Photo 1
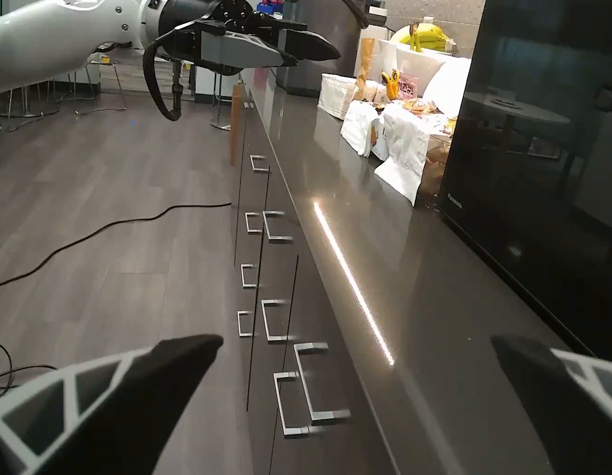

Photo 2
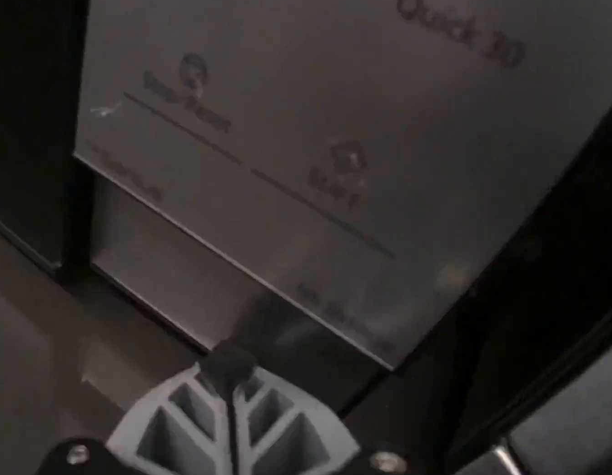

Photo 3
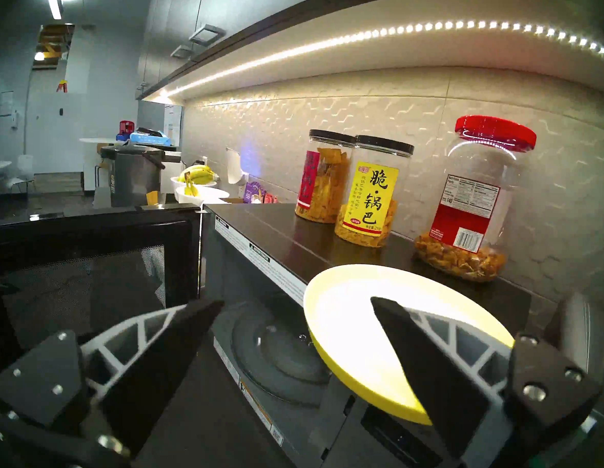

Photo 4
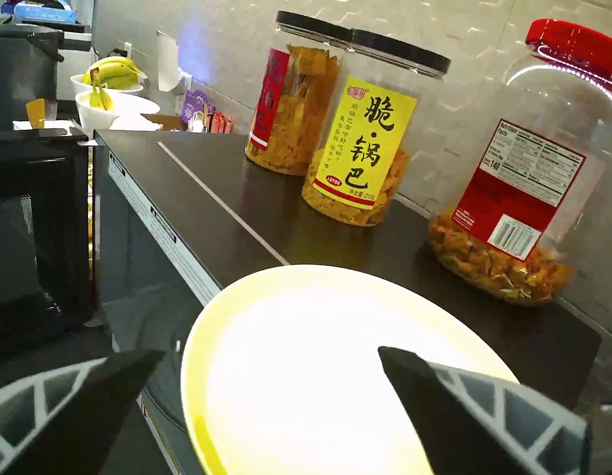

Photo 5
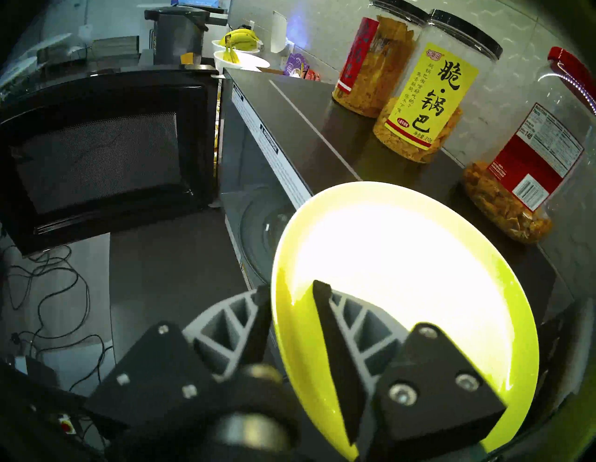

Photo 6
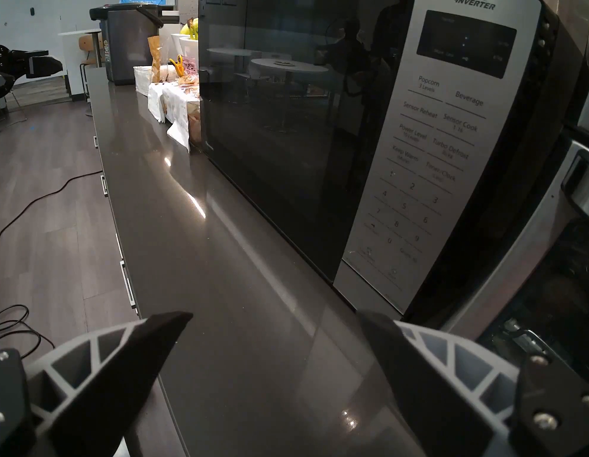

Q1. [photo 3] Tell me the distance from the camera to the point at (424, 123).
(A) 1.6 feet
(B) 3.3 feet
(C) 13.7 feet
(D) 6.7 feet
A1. (A)

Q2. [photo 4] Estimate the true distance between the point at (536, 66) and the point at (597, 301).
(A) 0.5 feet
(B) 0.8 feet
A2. (B)

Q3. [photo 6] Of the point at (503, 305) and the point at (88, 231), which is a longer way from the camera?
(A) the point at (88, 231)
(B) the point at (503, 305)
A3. (A)

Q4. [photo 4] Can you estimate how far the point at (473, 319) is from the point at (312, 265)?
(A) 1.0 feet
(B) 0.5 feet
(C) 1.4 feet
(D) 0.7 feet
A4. (B)

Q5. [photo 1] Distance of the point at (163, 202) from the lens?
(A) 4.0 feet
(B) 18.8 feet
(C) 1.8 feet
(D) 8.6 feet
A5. (D)

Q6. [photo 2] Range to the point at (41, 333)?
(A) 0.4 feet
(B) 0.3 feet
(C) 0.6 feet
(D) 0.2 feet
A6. (A)

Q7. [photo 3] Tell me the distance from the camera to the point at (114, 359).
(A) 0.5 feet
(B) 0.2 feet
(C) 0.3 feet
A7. (B)

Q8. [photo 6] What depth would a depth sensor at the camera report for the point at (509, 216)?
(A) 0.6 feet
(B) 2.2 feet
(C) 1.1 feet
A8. (A)

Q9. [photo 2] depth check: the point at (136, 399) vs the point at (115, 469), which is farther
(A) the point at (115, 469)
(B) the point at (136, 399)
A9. (B)

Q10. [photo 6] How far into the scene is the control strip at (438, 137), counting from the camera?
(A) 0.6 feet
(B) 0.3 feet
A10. (A)

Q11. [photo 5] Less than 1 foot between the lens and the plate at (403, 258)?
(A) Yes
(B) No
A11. (A)

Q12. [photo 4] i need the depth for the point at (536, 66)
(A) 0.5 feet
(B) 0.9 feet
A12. (B)

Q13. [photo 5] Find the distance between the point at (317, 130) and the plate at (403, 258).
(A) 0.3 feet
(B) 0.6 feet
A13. (B)

